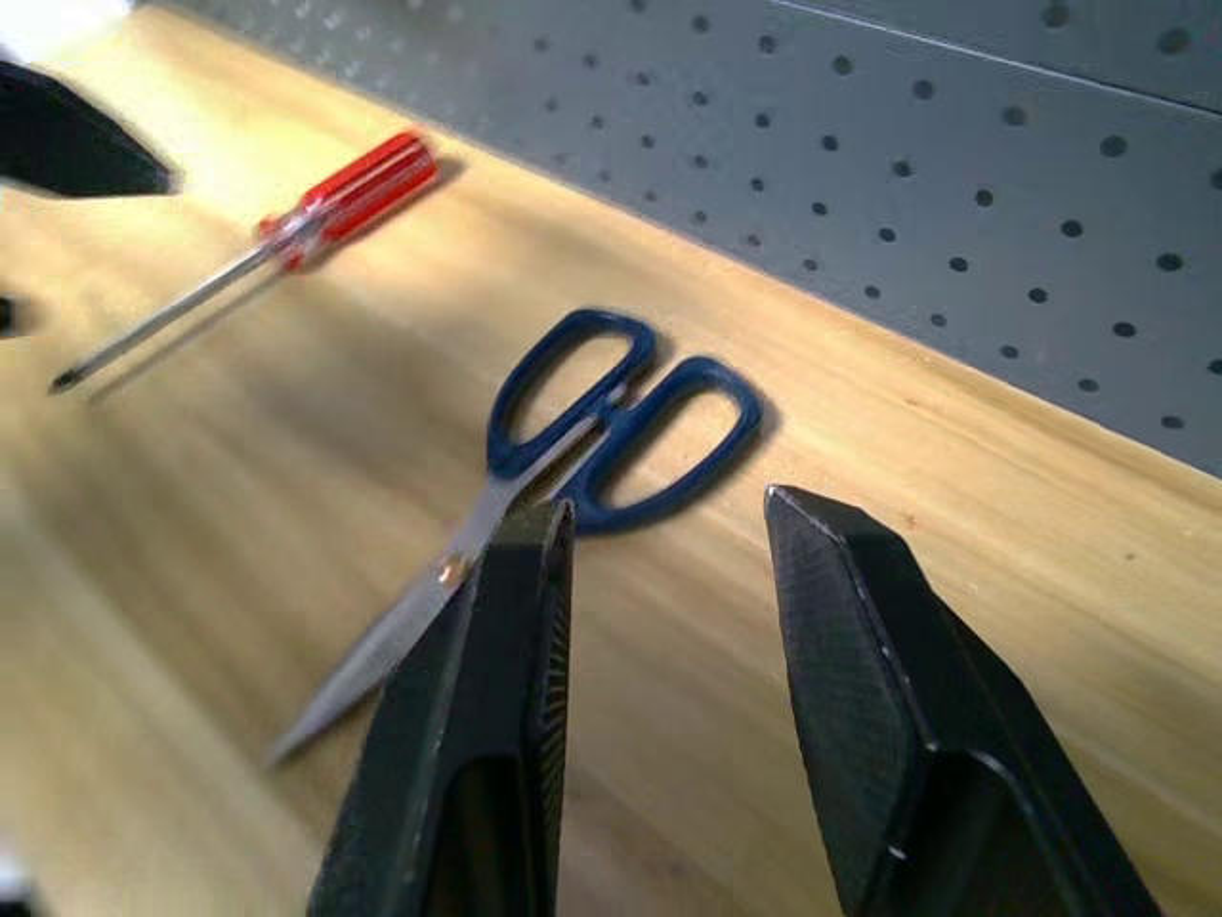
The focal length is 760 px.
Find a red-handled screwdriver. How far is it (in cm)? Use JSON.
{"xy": [371, 186], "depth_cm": 33.2}
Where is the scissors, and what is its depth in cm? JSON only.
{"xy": [600, 411], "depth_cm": 25.4}
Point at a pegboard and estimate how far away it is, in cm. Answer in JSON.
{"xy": [1016, 214], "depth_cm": 22.0}
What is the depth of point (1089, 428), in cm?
23.2
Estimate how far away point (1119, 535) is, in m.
0.212
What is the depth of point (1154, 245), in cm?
19.9
